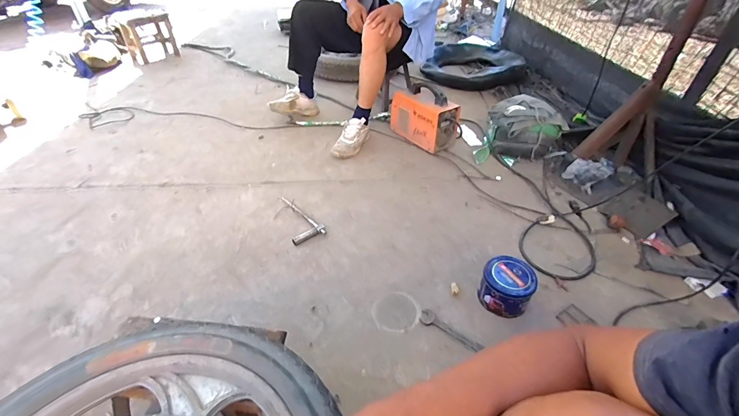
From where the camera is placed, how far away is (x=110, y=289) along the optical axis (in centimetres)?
85.9

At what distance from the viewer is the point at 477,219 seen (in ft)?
3.655

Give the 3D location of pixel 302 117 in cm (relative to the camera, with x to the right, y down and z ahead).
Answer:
(-30.9, -41.5, 159.3)

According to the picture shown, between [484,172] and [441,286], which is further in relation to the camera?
[484,172]

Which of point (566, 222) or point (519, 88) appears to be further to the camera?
point (519, 88)

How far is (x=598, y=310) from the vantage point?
2.750 feet

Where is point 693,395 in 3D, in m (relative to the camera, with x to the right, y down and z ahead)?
(0.203, 0.117, 0.217)

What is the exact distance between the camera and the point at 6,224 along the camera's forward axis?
40.07 inches

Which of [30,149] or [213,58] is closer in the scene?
[30,149]

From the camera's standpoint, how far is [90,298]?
0.836 m

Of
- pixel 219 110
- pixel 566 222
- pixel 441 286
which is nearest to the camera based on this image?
pixel 441 286

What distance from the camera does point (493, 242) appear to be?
103.7cm

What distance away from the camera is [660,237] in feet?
3.207

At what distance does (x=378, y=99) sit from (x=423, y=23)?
360 mm

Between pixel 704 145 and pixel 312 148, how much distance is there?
121.1 centimetres

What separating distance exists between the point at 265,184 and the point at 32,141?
98.2cm

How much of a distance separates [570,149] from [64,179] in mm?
1800

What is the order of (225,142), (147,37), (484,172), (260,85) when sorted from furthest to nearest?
(147,37), (260,85), (225,142), (484,172)

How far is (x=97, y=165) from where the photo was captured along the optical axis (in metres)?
1.235

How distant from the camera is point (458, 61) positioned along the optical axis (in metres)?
1.893

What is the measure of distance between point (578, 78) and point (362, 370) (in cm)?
144.0

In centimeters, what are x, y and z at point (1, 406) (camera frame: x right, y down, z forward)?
(-39.9, 21.5, 37.6)

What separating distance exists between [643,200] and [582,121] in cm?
39.6
